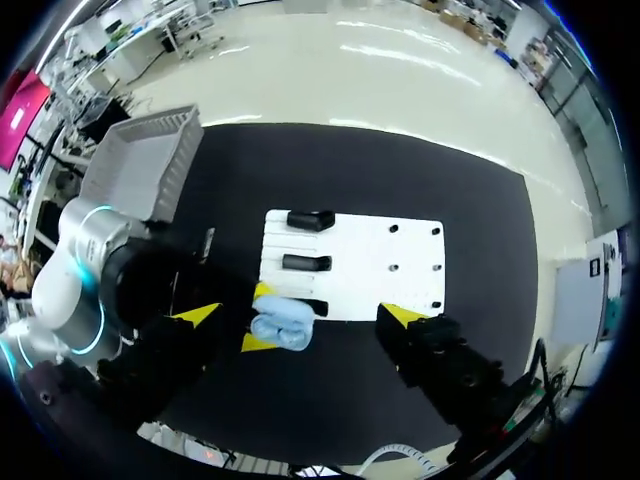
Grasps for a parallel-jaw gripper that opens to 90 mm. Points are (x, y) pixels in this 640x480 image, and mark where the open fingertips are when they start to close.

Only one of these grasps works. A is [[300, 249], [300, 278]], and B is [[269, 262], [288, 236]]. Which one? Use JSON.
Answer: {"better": "A", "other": "misses"}

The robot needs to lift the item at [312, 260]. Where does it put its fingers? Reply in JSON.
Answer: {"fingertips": [[305, 278], [308, 250]]}

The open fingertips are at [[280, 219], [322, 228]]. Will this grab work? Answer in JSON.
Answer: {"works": false, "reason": "finger_hits_object"}

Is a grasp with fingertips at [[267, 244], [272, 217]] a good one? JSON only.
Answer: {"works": false, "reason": "misses"}

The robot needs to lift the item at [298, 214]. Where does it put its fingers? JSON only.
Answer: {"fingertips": [[309, 238], [311, 209]]}

